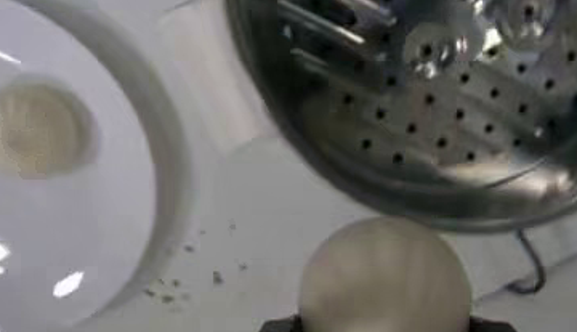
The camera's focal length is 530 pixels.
The distance between the lens and the point at (229, 315) is 56 cm.
The point at (229, 315) and the point at (510, 276) sit about 31 cm from each other.
The point at (23, 87) has a depth from the camera of 48 cm.
The real-world distance between the point at (23, 87) and the point at (273, 125) is approximately 29 cm.
distance from the point at (191, 4) to the point at (63, 263) is roughly 34 cm
In camera coordinates, the point at (191, 4) has a depth of 30 cm.
